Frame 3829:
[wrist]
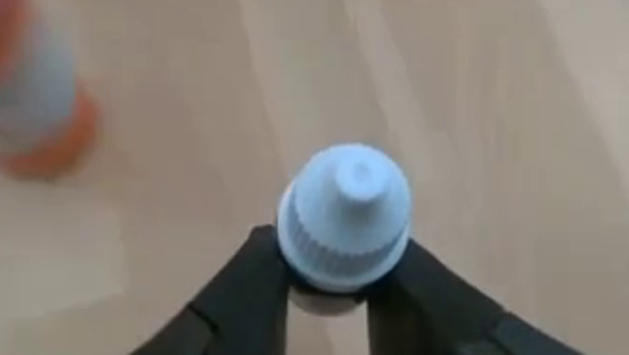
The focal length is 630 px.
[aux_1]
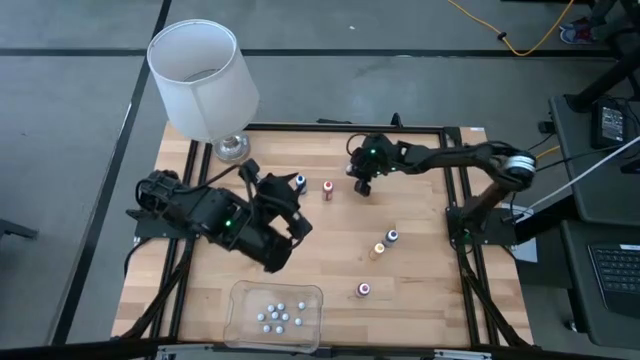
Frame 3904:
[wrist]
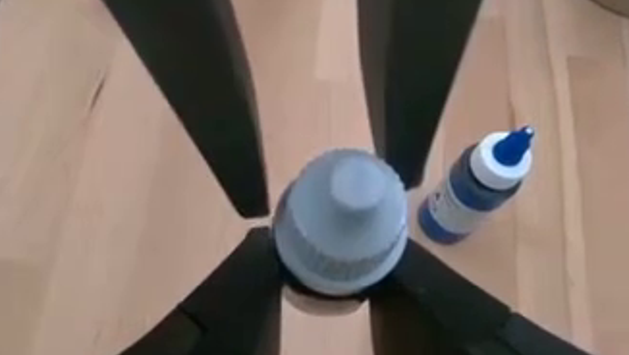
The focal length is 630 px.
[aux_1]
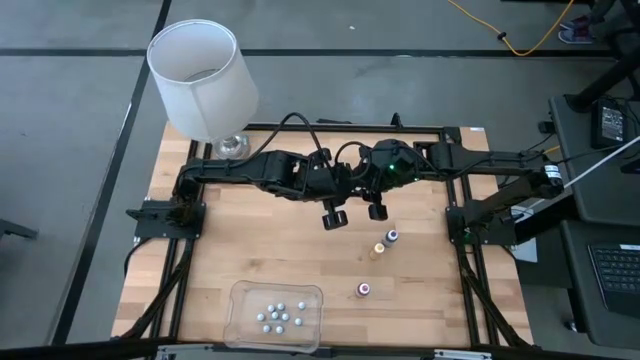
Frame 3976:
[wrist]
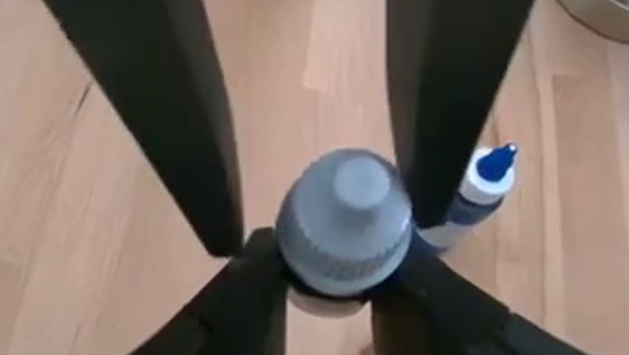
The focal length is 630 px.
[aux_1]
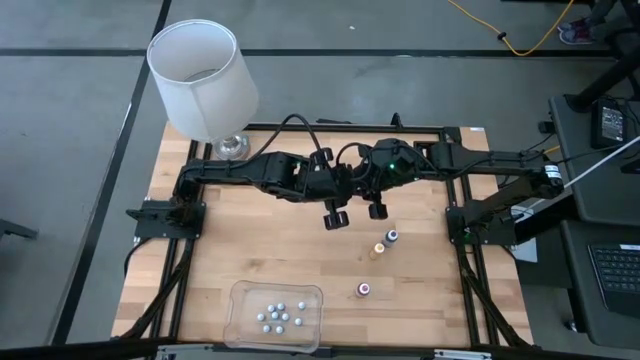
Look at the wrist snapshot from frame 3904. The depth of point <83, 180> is 39 cm.
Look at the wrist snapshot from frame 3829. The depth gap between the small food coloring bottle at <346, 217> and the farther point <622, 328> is 9 cm.
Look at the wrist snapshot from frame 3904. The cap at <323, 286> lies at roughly 9 cm from the camera.
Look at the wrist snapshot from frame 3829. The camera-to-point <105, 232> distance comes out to 17 cm.
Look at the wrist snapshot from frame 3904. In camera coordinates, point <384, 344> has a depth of 10 cm.
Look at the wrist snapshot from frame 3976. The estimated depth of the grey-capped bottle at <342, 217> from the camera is 8 cm.
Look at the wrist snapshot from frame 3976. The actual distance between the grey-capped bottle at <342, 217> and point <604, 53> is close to 50 cm.
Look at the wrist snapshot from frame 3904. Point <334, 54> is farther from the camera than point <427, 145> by 37 cm.
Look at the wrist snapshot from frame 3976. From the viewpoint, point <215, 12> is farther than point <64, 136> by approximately 6 cm.
